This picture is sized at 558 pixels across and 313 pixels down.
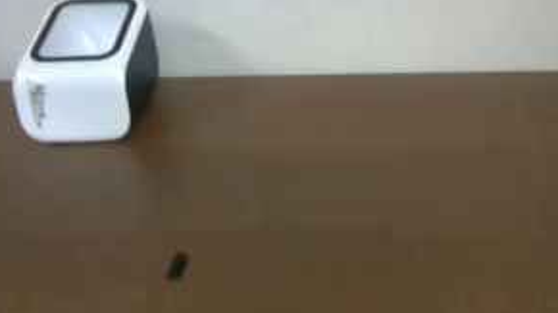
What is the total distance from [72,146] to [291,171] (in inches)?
7.56

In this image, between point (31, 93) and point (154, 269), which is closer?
point (154, 269)

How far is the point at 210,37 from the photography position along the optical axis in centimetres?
64.0

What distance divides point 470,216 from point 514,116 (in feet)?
0.507

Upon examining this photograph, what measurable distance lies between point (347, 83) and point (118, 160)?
221 mm

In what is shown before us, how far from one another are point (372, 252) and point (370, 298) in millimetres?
40

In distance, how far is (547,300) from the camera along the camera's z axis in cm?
32.4

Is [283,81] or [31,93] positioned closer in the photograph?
[31,93]

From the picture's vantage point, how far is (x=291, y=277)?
0.373 m

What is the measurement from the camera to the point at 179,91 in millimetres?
629

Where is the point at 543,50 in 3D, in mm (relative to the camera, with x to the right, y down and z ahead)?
(258, -104, 575)

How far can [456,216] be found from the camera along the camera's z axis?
0.400 meters

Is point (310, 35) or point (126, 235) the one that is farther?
point (310, 35)

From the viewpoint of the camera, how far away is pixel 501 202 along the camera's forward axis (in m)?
0.406

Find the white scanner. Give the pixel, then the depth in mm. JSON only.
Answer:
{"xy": [83, 70], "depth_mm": 532}

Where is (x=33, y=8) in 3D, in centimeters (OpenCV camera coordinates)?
(-23.3, -14.5, 66.1)

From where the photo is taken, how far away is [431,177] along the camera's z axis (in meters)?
0.445

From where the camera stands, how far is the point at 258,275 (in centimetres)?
37.9
